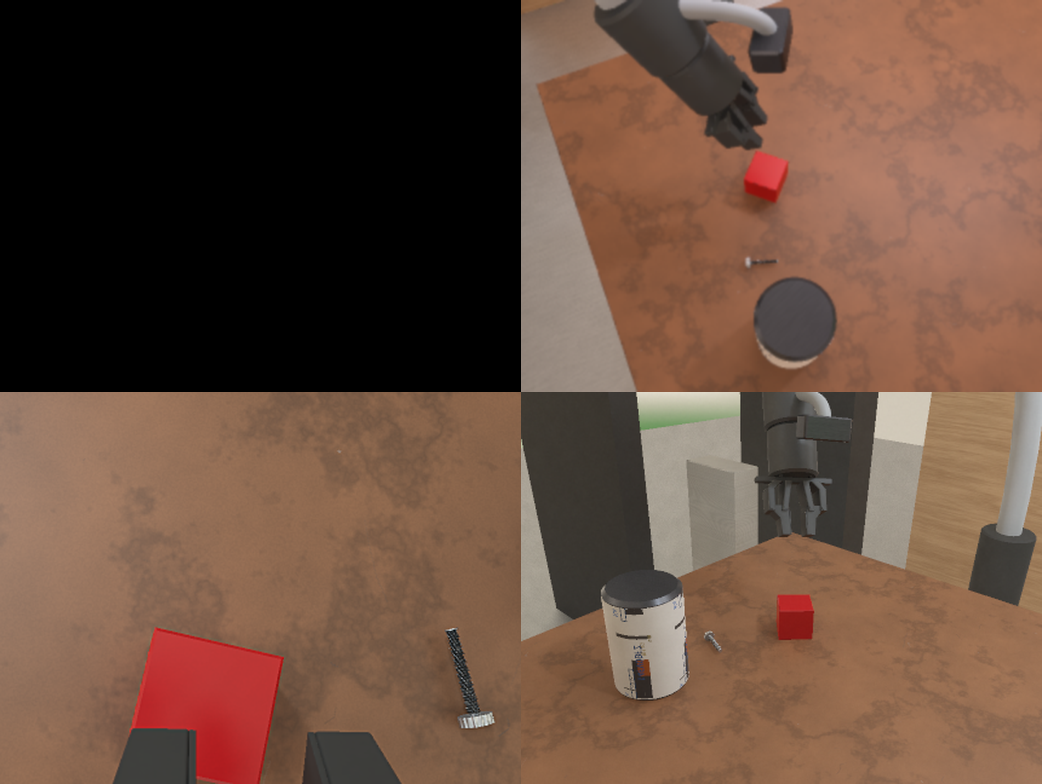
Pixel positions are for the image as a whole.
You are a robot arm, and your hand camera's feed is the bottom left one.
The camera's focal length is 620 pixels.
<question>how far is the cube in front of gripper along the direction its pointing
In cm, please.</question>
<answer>approximately 7.3 cm</answer>
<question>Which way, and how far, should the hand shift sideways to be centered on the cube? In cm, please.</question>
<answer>left: 0.4 cm</answer>
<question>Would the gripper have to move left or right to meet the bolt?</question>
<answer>right</answer>
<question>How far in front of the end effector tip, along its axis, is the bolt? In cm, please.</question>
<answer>approximately 11.1 cm</answer>
